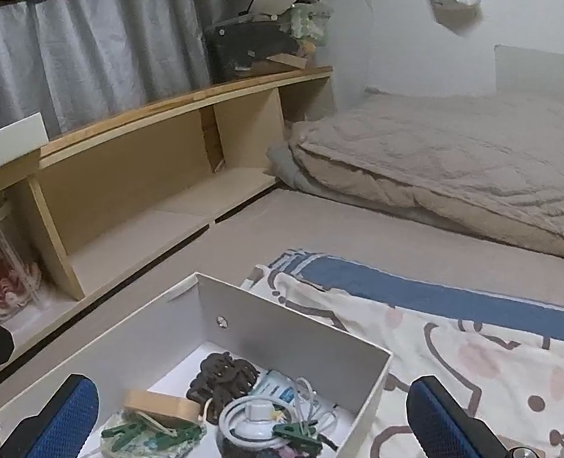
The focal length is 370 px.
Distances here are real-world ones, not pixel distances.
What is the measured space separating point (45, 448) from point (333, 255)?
0.644m

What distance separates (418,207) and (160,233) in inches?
22.73

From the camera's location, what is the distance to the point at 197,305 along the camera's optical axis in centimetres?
45.9

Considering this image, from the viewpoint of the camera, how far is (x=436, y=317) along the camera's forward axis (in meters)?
0.486

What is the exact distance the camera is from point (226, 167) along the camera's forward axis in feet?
3.894

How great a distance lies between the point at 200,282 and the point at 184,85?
83.2 cm

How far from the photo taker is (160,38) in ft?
3.174

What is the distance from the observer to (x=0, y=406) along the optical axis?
0.394 meters

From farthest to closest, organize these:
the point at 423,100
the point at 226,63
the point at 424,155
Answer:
the point at 226,63
the point at 423,100
the point at 424,155

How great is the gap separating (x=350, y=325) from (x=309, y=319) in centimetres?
14.3

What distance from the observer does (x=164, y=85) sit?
3.339 feet

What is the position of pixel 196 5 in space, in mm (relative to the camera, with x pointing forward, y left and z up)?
(1062, 271, 776)

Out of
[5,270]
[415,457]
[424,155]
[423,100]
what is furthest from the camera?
[423,100]

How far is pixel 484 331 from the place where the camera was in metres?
0.432

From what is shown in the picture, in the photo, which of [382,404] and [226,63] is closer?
[382,404]

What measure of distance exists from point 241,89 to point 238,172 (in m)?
0.320

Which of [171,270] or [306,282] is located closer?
[306,282]

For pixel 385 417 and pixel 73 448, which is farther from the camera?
pixel 385 417

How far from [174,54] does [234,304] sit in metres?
0.897

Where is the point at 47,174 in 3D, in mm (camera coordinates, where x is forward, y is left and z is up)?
(714, 531, 141)

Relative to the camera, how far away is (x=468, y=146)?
75.5cm

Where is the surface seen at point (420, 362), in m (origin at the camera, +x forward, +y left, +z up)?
(0.424, -0.180, -0.165)

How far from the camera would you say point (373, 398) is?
28.5cm
